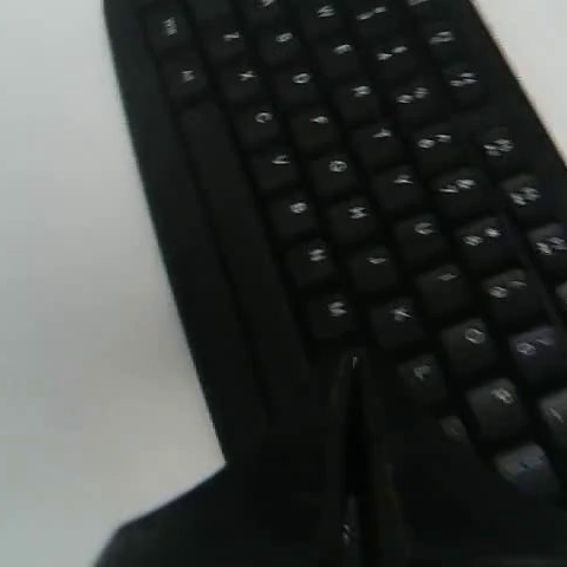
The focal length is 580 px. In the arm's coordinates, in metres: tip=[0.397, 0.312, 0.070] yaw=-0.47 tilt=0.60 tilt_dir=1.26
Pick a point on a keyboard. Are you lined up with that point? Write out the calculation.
Keyboard: at (359, 201)
Going straight down, the gripper lands at: (369, 415)
Error right in the picture ≈ -0.004 m
Error up in the picture ≈ 0.071 m
Picture right, in the arm's axes = (cos(yaw), sin(yaw)) = (cos(-0.47), sin(-0.47)) = (0.892, -0.453)
Picture up, in the arm's axes = (-sin(yaw), cos(yaw)) = (0.453, 0.892)
Move = error right × picture right + error up × picture up = -0.004 × (0.892, -0.453) + 0.071 × (0.453, 0.892) = (0.029, 0.065) m
Target = tip + move = (0.397, 0.312) + (0.029, 0.065) = (0.426, 0.377) m
Distance to move = √(0.029² + 0.065²) = 0.071 m
Lined up (within 0.02 m)? 0.071 ≥ 0.02, so no
